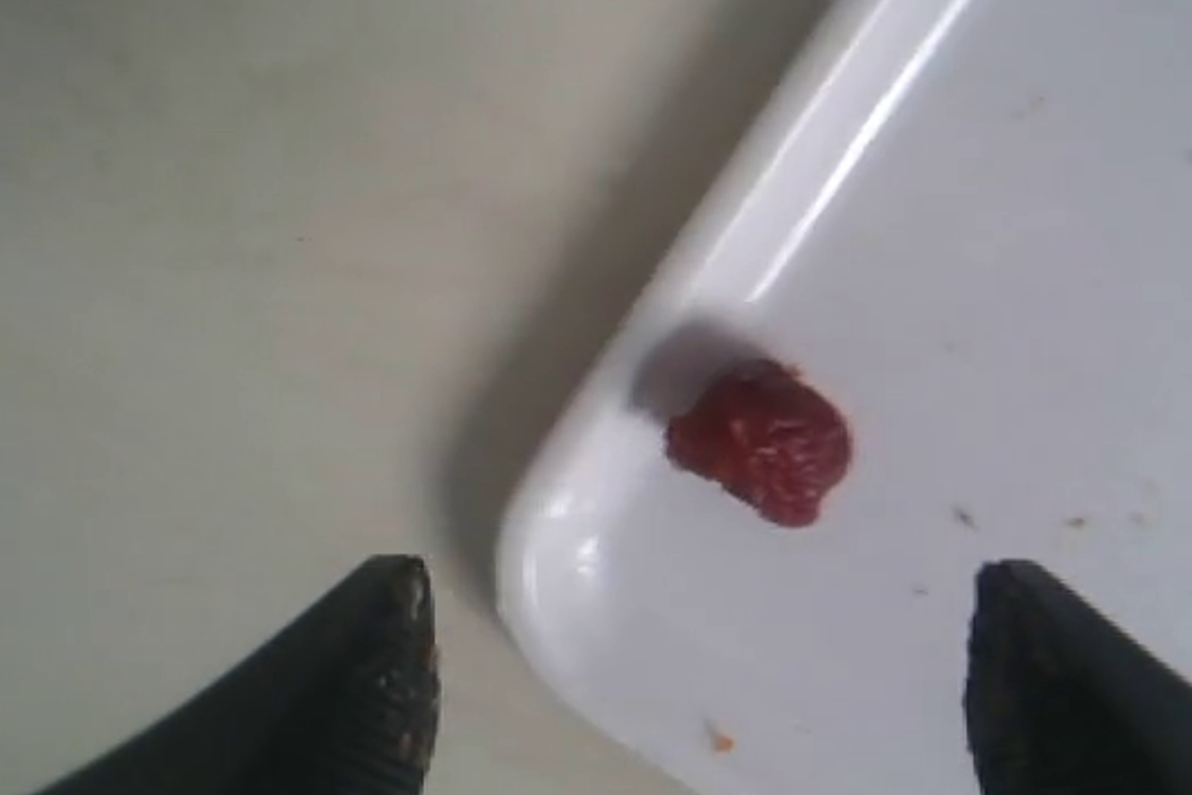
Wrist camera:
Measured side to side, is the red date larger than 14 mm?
yes
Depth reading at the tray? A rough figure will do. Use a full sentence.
The camera is separated from the tray by 184 mm.
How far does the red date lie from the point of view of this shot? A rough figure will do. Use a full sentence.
The red date appears at a camera distance of 173 mm.
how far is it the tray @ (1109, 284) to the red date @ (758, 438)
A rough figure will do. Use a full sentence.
The tray and the red date are 64 mm apart.
